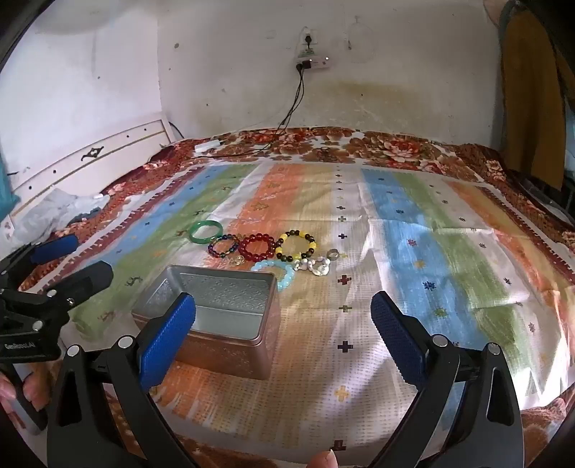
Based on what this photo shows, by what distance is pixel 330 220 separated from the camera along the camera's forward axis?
456 millimetres

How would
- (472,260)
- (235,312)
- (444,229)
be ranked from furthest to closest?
1. (444,229)
2. (472,260)
3. (235,312)

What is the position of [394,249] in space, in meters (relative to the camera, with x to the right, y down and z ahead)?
(0.197, 0.024, 0.370)

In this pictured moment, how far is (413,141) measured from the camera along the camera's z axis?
910 millimetres

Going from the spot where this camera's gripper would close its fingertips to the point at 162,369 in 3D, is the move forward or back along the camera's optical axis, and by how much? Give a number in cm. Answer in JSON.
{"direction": "back", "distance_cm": 6.3}

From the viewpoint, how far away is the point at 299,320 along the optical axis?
259mm

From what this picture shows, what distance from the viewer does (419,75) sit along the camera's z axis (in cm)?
76.8

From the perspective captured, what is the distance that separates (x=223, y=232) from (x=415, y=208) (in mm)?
467

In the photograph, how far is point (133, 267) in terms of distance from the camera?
34.3 cm

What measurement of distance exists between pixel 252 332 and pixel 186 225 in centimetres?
32.5

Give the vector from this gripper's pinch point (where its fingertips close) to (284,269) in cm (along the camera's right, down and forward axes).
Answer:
(-0.4, 1.6, 21.7)

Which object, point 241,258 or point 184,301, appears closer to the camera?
point 184,301

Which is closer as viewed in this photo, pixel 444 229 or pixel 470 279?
pixel 470 279

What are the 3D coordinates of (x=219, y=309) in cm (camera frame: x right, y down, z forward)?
(-9.1, 9.9, 27.8)

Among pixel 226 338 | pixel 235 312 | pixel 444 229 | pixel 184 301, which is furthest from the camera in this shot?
pixel 444 229

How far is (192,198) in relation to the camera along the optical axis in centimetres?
60.4

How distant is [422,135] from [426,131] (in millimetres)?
34

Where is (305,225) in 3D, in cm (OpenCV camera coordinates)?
(3.8, -2.1, 45.0)

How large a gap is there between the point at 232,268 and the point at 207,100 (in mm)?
1212

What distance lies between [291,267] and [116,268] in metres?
0.346

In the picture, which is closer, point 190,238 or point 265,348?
point 265,348

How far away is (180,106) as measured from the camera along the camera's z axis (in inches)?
44.91

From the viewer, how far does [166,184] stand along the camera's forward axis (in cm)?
73.8

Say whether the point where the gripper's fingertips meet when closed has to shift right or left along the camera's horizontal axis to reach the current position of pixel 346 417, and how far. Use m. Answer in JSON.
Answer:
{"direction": "right", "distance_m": 0.052}

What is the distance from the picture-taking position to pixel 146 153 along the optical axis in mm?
1037

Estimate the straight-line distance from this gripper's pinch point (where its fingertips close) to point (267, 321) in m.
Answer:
0.071

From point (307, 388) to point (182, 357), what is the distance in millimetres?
135
